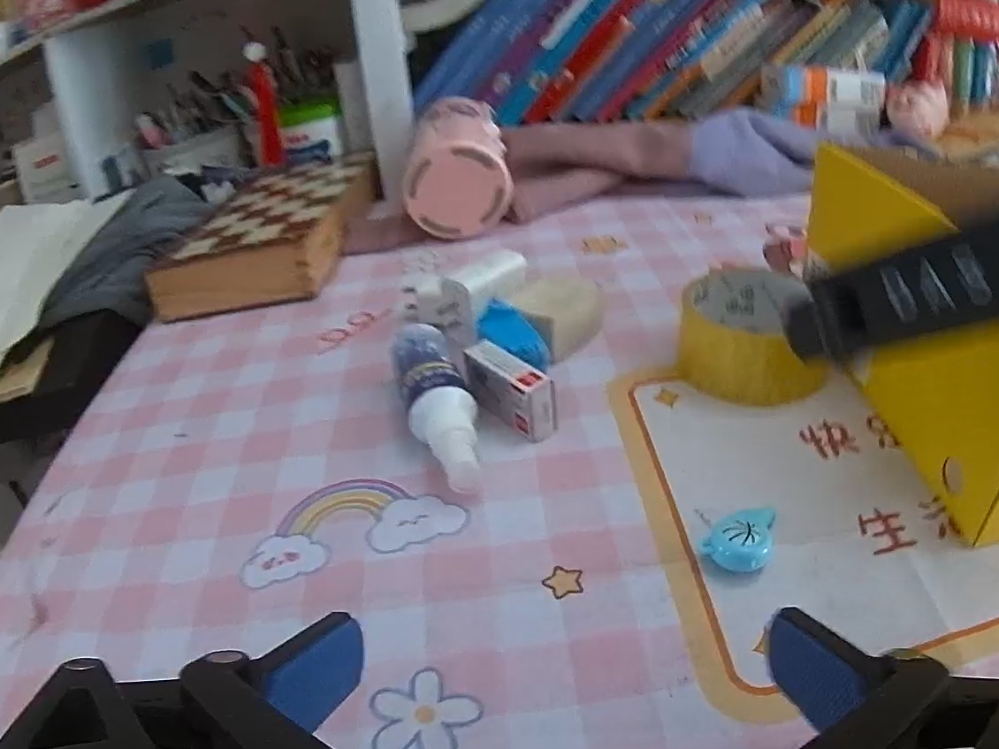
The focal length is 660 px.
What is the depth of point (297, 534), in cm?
28.5
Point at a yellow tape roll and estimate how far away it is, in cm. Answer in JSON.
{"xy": [743, 342], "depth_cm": 32.1}
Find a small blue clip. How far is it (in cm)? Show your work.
Pixel: (736, 538)
Endpoints: (698, 542), (774, 542)
Span in the image = 774 − 698 = 76 px
Actual span ≈ 3.0 cm
Depth = focal length × actual span ÷ span in the image = 660 × 3.0 ÷ 76 = 26.1 cm
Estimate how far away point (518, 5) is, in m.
0.592
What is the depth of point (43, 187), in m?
0.615
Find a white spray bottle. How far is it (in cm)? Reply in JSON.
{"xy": [434, 400], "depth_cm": 30.6}
